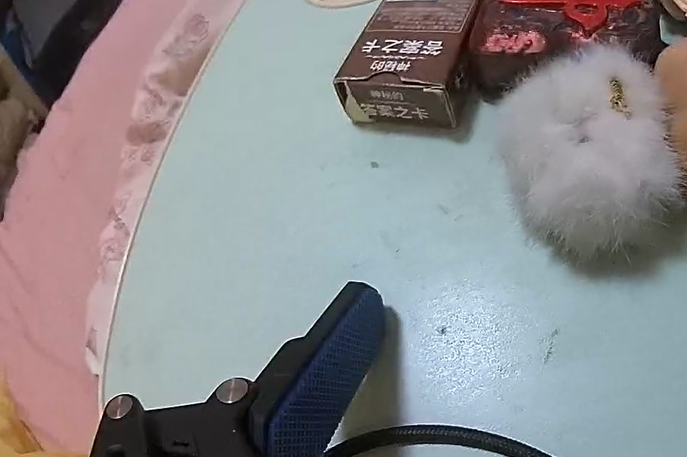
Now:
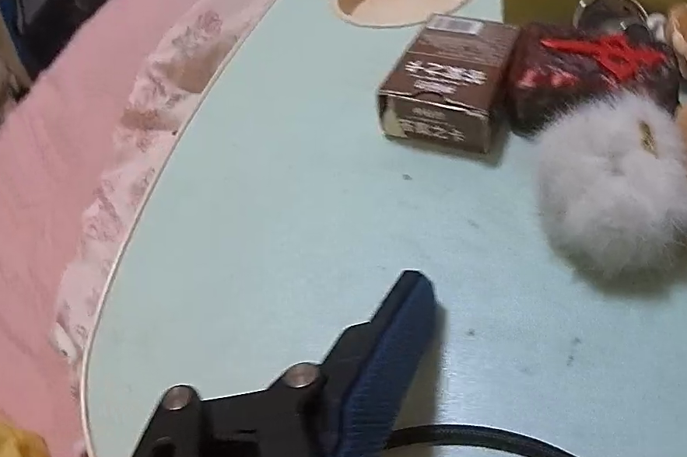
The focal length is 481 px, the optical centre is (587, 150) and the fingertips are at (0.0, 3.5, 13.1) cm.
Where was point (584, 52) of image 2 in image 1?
[549, 4]
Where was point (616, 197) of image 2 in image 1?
[579, 172]
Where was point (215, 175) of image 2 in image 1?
[197, 184]
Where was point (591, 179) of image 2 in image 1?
[553, 152]
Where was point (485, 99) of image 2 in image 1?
[442, 72]
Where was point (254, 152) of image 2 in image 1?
[230, 156]
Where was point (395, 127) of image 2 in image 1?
[359, 113]
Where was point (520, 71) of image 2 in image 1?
[480, 35]
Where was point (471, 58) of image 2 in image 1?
[430, 28]
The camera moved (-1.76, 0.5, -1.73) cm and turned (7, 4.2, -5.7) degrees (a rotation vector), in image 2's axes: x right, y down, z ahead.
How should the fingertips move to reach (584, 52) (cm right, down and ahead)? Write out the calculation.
Match in image 1: (549, 4)
Lens distortion: small
Corrected for the turn = (549, 4) rotated by (-7, -4.2, 5.7) degrees = (526, 61)
Shift in x = 526 - 584 = -58 px
Pixels from centre = 526 - 587 = -61 px
Depth = (focal length * move right - pixels from centre * move ahead) / shift = (481 * (-1.76) - (-61) * (-1.73)) / (-58) = (-846.56 - 105.53) / (-58) = -952.09 / (-58) = 16.4 cm
Right of the camera = (x - centre x) * depth / focal length = (584 - 587) * 16.4 / 481 = -0.1 cm
Down from the camera = (y - centre y) * depth / focal length = (52 - 150) * 16.4 / 481 = -3.3 cm
From the fingertips = (right, down, depth) - fingertips = (-0.1, -3.3, 16.4) - (0.0, 3.5, 13.1) = (-0.1, -6.8, 3.3) cm
Between the fingers? no
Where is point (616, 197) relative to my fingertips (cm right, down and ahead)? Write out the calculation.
Match in image 1: (579, 172)
Lens distortion: small
Corrected for the turn = (579, 172) rotated by (-7, -4.2, 5.7) degrees = (538, 229)
Shift in x = 538 - 616 = -78 px
Pixels from centre = 538 - 587 = -49 px
Depth = (focal length * move right - pixels from centre * move ahead) / shift = (481 * (-1.76) - (-49) * (-1.73)) / (-78) = (-846.56 - 84.77) / (-78) = -931.33 / (-78) = 11.9 cm
Right of the camera = (x - centre x) * depth / focal length = (616 - 587) * 11.9 / 481 = 0.7 cm
Down from the camera = (y - centre y) * depth / focal length = (197 - 150) * 11.9 / 481 = 1.2 cm
From the fingertips = (right, down, depth) - fingertips = (0.7, 1.2, 11.9) - (0.0, 3.5, 13.1) = (0.7, -2.3, -1.2) cm
Between the fingers? no
